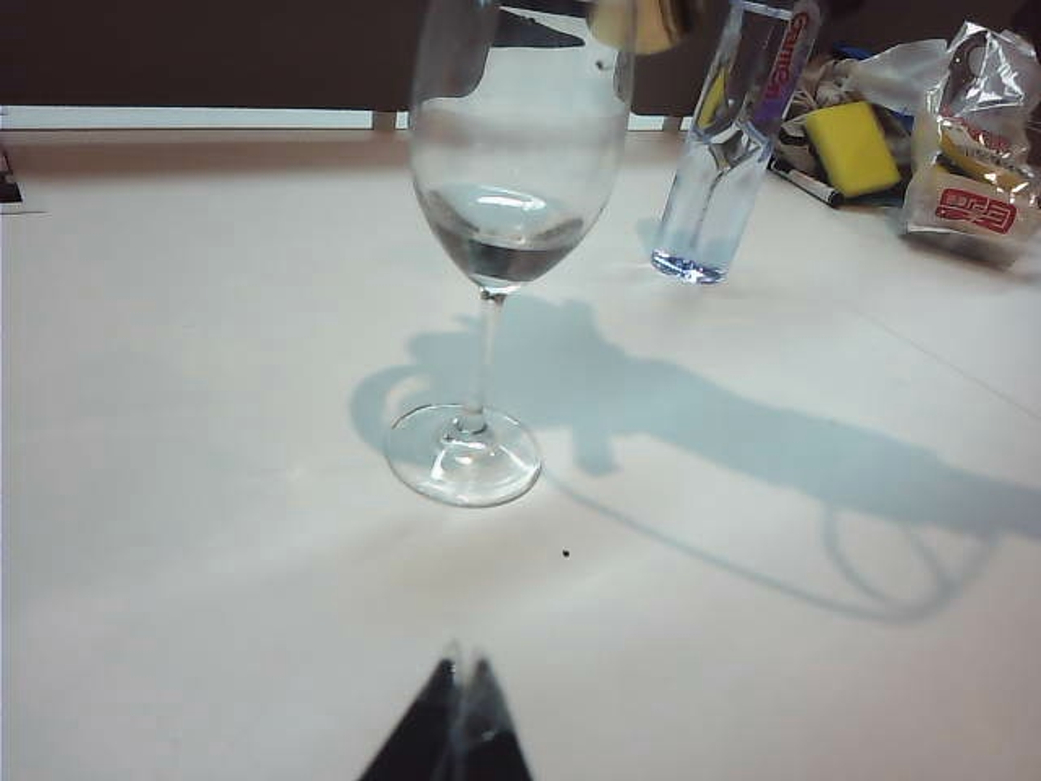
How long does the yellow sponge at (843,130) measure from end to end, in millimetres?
102 mm.

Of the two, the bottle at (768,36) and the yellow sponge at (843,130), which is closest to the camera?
The bottle.

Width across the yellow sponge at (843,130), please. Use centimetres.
7 cm.

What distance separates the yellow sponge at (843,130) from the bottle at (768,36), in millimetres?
389 mm.

